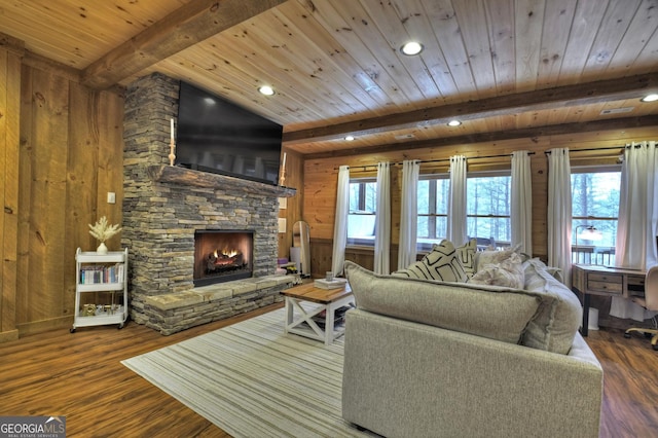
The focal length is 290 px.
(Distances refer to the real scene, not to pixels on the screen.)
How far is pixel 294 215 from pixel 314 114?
103 inches

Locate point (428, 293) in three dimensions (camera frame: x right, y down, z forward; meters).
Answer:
(0.49, 0.37, 1.45)

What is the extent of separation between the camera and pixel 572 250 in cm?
409

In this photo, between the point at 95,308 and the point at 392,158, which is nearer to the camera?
the point at 95,308

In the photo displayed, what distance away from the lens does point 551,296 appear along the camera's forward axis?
4.04 feet

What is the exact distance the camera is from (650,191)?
3.58m

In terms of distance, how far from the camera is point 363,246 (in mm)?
5738

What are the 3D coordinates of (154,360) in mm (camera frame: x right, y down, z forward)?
(-1414, 1147, 2369)

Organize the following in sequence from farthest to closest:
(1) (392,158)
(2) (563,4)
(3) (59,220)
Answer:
(1) (392,158) > (3) (59,220) > (2) (563,4)

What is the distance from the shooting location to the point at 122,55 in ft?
8.15

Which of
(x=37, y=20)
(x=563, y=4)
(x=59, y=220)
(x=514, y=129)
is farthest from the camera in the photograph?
(x=514, y=129)

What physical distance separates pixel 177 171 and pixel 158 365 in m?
1.79

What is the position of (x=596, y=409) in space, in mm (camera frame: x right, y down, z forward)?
(1010, 719, 1101)

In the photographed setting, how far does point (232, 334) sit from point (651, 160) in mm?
5315

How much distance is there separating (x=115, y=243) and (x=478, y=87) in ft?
14.2

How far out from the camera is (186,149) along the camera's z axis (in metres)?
3.21

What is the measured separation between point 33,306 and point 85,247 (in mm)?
679

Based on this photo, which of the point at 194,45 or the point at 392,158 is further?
the point at 392,158

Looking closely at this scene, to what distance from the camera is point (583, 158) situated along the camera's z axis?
4.04 metres

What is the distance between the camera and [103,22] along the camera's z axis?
2217 mm

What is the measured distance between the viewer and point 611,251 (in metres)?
3.94

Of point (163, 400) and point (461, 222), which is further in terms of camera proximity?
point (461, 222)

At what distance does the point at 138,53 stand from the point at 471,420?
130 inches
